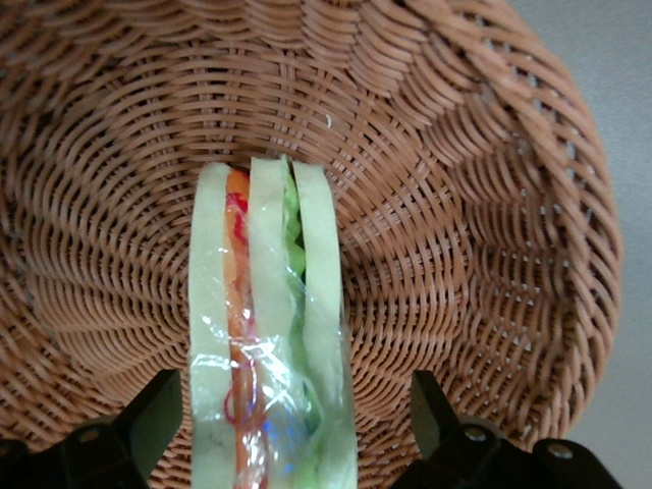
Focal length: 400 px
Tell me the depth offset from the point at (296, 202) to the point at (182, 130). (Unit: cm) A rough figure will do. Don't use digits.
Two centimetres.
Check if the point at (305, 213) is closer to camera than the point at (199, 451). True or false?
False.
Need the camera-distance difference: the point at (128, 358) minus the point at (473, 150). (Unit: cm) A rough figure will do. Don't use digits.
Seven centimetres.
Work out how far the point at (452, 356) is from the camera's viewpoint. (Unit: cm) A rough figure will do. Don't use digits.
Twenty centimetres.
Measure how far the point at (296, 202) and the point at (452, 356) are from each other. (Unit: cm) A rough figure will do. Don't use digits.
Twelve centimetres.
What is the Euclidean distance between the point at (182, 130) and the point at (305, 213) (cm)? A rough figure will do. Don't use digits.
Seven centimetres.
